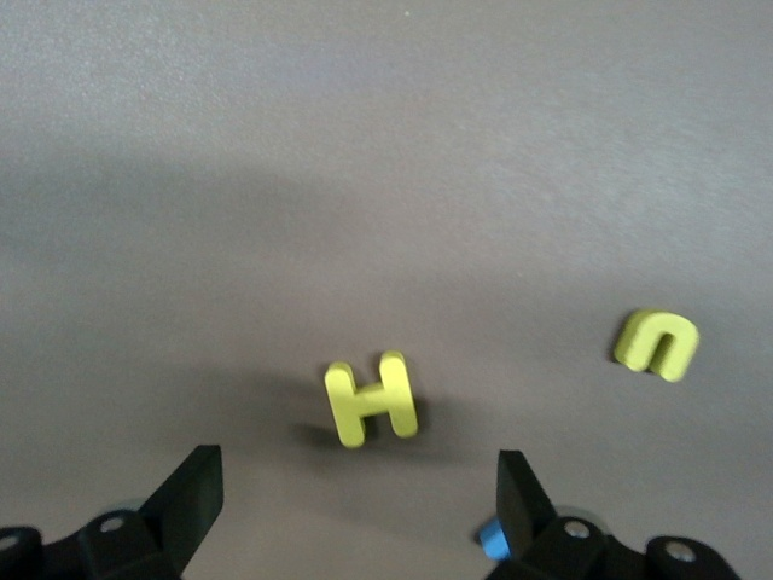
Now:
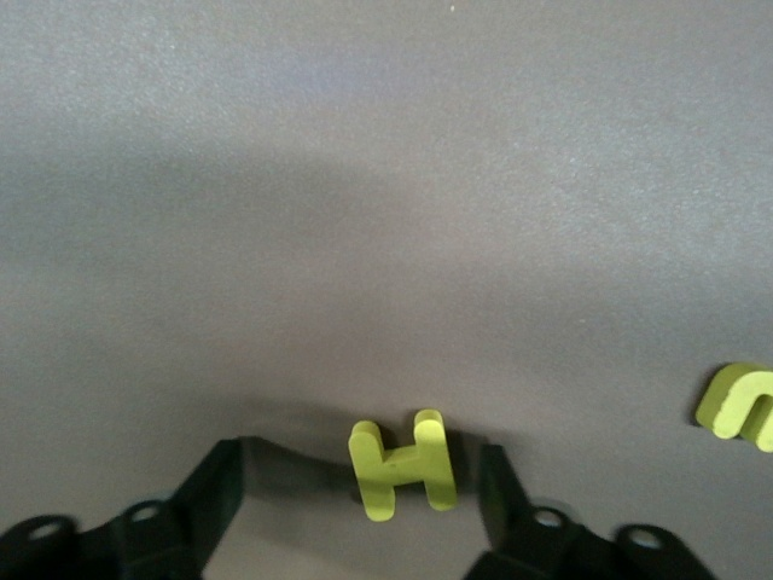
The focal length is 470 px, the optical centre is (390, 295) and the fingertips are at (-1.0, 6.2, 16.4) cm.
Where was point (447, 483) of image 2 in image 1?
[409, 413]
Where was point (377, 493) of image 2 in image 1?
[349, 421]
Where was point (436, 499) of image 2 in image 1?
[400, 427]
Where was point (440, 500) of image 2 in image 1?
[403, 428]
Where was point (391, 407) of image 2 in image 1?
[361, 349]
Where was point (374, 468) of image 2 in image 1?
[346, 400]
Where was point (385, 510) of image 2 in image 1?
[357, 436]
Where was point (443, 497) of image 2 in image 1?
[406, 424]
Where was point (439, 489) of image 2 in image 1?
[402, 418]
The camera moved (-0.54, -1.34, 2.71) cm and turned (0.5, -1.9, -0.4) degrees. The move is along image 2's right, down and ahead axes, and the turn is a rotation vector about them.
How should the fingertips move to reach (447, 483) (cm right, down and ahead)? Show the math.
In image 1: (409, 413)
Lens distortion: small
Corrected for the turn = (409, 413) rotated by (-0.5, 1.9, 0.4) degrees = (424, 418)
Shift in y = 418 - 483 = -65 px
Pixels from centre = 418 - 295 = 123 px
Depth = (focal length * move down - pixels from centre * move ahead) / shift = (470 * (-1.34) - 123 * 2.71) / (-65) = (-629.8 - 333.33) / (-65) = -963.13 / (-65) = 14.8 cm
Right of the camera = (x - centre x) * depth / focal length = (447 - 390) * 14.8 / 470 = 1.8 cm
Down from the camera = (y - centre y) * depth / focal length = (483 - 295) * 14.8 / 470 = 5.9 cm
From the fingertips = (right, down, depth) - fingertips = (1.8, 5.9, 14.8) - (-1.0, 6.2, 16.4) = (2.8, -0.3, -1.6) cm
Between the fingers? maybe
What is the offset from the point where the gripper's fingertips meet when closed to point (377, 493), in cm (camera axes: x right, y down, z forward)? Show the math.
In image 1: (349, 421)
Lens distortion: small
Corrected for the turn = (349, 421) rotated by (-0.5, 1.9, 0.4) degrees = (364, 425)
Shift in y = 425 - 493 = -68 px
Pixels from centre = 425 - 295 = 130 px
Depth = (focal length * move down - pixels from centre * move ahead) / shift = (470 * (-1.34) - 130 * 2.71) / (-68) = (-629.8 - 352.3) / (-68) = -982.1 / (-68) = 14.4 cm
Right of the camera = (x - centre x) * depth / focal length = (377 - 390) * 14.4 / 470 = -0.4 cm
Down from the camera = (y - centre y) * depth / focal length = (493 - 295) * 14.4 / 470 = 6.1 cm
From the fingertips = (right, down, depth) - fingertips = (-0.4, 6.1, 14.4) - (-1.0, 6.2, 16.4) = (0.6, -0.1, -2.0) cm
Between the fingers? yes
